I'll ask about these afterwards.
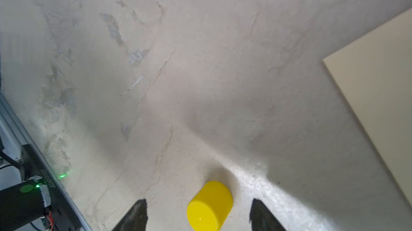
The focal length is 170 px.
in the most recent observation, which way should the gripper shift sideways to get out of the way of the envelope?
left
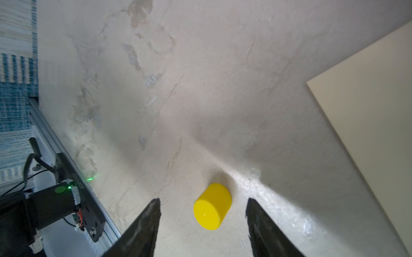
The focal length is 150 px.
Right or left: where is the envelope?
right
